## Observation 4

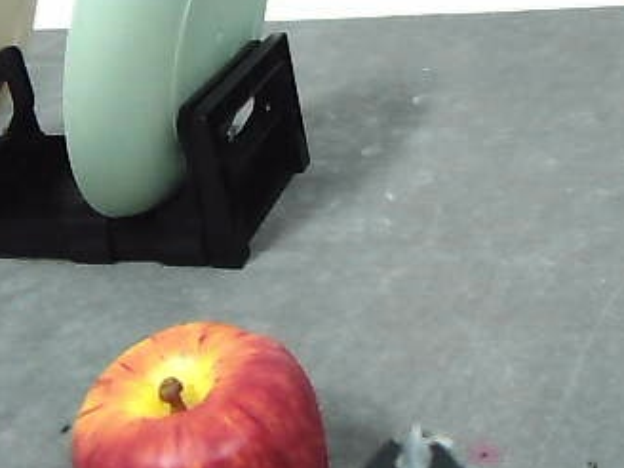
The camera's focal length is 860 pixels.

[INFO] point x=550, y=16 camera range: 27 inches.
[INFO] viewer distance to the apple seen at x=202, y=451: 9 inches.
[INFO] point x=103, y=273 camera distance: 17 inches.
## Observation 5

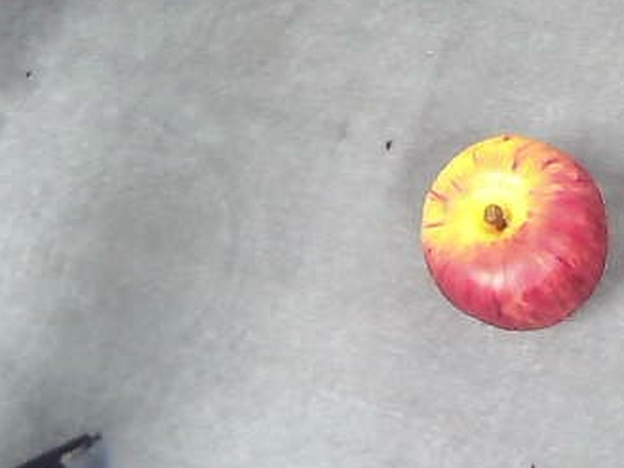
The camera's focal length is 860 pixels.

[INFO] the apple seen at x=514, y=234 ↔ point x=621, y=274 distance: 3 inches.
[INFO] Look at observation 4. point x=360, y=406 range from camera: 13 inches.
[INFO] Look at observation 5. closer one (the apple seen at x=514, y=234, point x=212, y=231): The apple seen at x=514, y=234.
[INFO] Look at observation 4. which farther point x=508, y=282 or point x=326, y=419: Point x=508, y=282.
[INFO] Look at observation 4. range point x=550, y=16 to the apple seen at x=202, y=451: 22 inches.
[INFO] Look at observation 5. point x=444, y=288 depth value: 12 inches.
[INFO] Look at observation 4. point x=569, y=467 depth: 11 inches.
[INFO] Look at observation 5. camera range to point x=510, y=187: 12 inches.
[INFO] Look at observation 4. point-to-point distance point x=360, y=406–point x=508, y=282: 4 inches.
